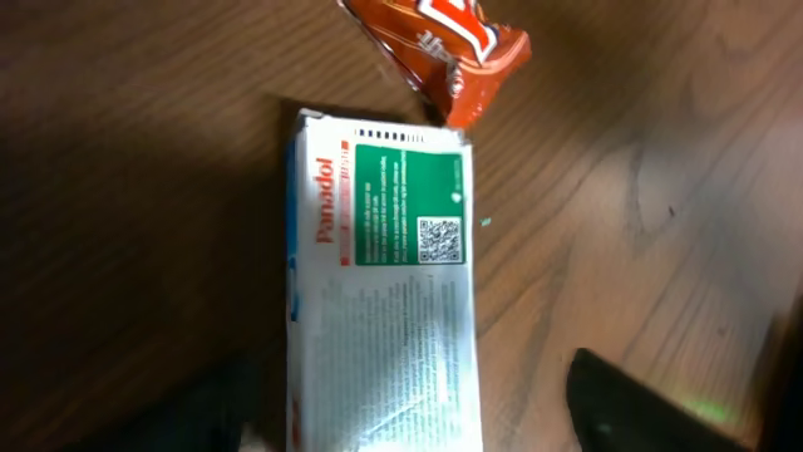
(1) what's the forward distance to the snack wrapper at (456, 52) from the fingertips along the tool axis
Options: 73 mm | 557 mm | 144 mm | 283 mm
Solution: 73 mm
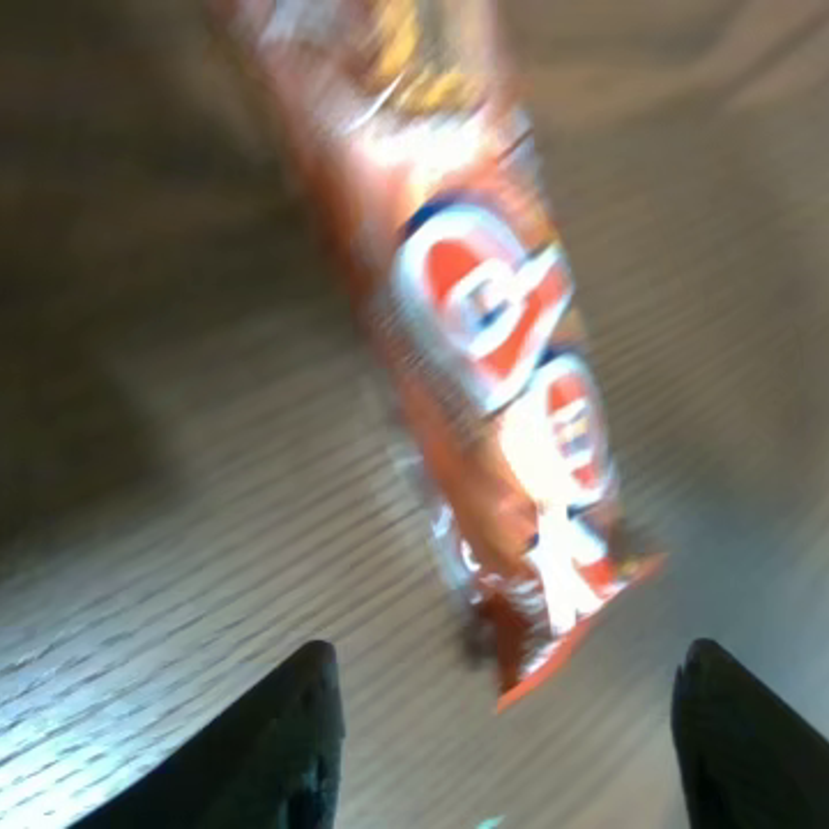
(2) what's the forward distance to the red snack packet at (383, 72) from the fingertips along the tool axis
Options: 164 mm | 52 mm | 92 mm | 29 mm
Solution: 52 mm
